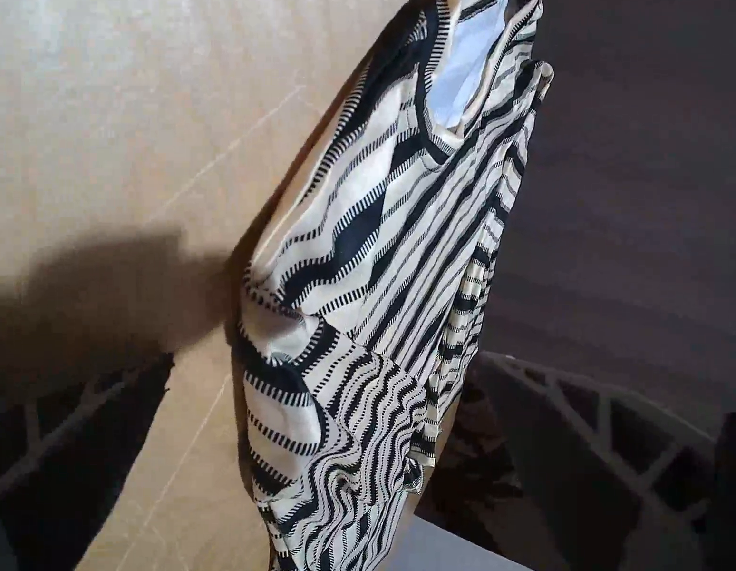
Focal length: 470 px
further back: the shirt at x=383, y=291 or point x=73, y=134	the shirt at x=383, y=291
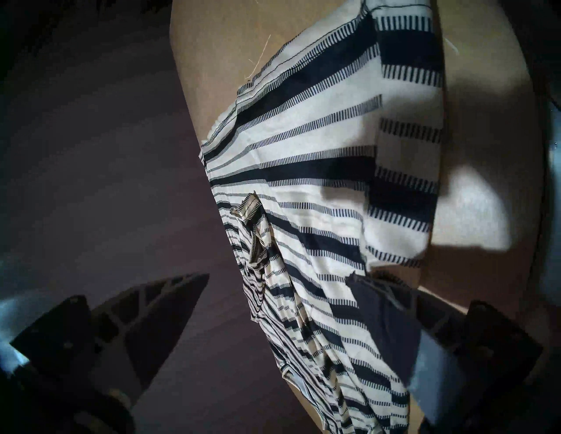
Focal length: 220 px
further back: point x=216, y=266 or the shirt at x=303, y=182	point x=216, y=266
